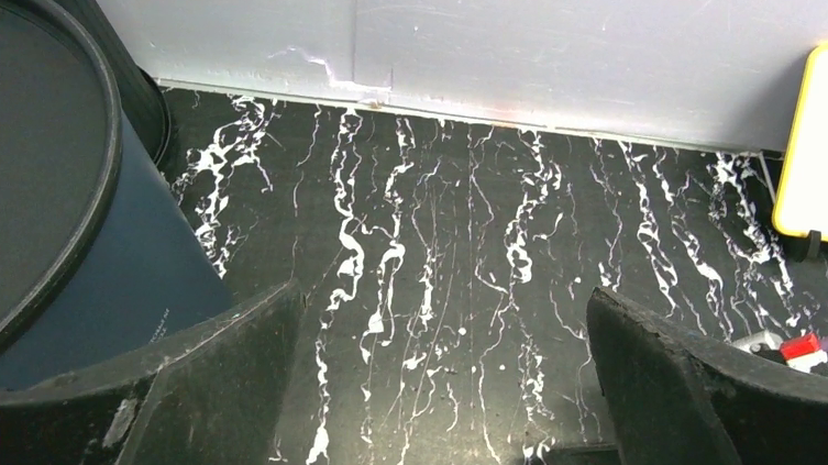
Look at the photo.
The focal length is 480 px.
For the round black lid, what's the left/right correction for the gripper?
Left by 0.172 meters

How far forward of the tool tip is the round black lid, along the tool axis?
0.097 meters

From fingertips to the black ribbed cylinder, what's the distance?
0.433 meters

Teleop check — nudging the hand 0.02 meters forward, would it still be short of the dark round bin near (75, 231)?
Yes

The dark round bin near (75, 231) - right of the hand or not?
No

